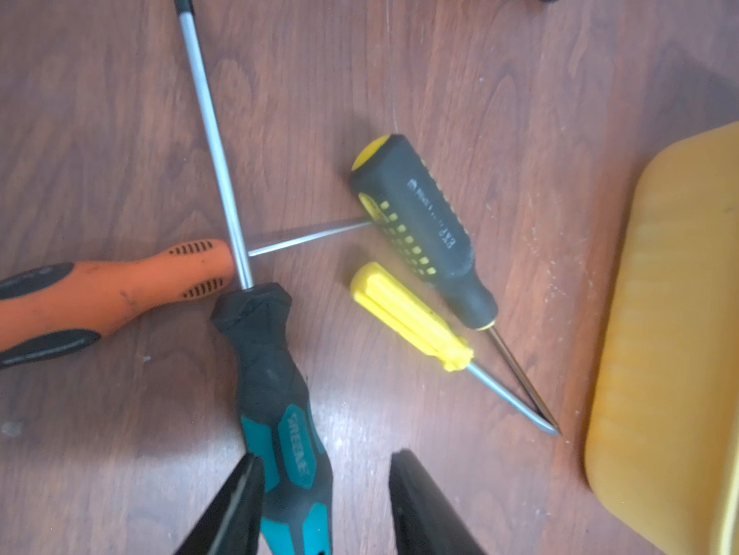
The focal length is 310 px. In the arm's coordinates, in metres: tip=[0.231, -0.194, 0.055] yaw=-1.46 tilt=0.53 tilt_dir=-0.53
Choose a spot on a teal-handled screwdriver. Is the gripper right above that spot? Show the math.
Teal-handled screwdriver: at (277, 408)
Spot straight below the gripper: (313, 434)
Error right in the picture ≈ -0.013 m
Error up in the picture ≈ 0.010 m
Picture right, in the arm's axes = (cos(yaw), sin(yaw)) = (cos(-1.46), sin(-1.46)) = (0.111, -0.994)
Picture up, in the arm's axes = (-sin(yaw), cos(yaw)) = (0.994, 0.111)
Move = error right · picture right + error up · picture up = -0.013 · (0.111, -0.994) + 0.010 · (0.994, 0.111) = (0.008, 0.014) m
New position = tip + move = (0.231, -0.194) + (0.008, 0.014) = (0.239, -0.180) m
Length of the move = √(0.008² + 0.014²) = 0.016 m
Lined up (within 0.02 m)? 0.016 < 0.02, so yes
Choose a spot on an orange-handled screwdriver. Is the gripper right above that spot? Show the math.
Orange-handled screwdriver: at (85, 308)
Spot straight below the gripper: (313, 434)
Error right in the picture ≈ -0.068 m
Error up in the picture ≈ 0.045 m
Picture right, in the arm's axes = (cos(yaw), sin(yaw)) = (cos(-1.46), sin(-1.46)) = (0.111, -0.994)
Picture up, in the arm's axes = (-sin(yaw), cos(yaw)) = (0.994, 0.111)
Move = error right · picture right + error up · picture up = -0.068 · (0.111, -0.994) + 0.045 · (0.994, 0.111) = (0.037, 0.073) m
New position = tip + move = (0.231, -0.194) + (0.037, 0.073) = (0.268, -0.121) m
Length of the move = √(0.037² + 0.073²) = 0.082 m
Lined up (within 0.02 m)? 0.082 ≥ 0.02, so no
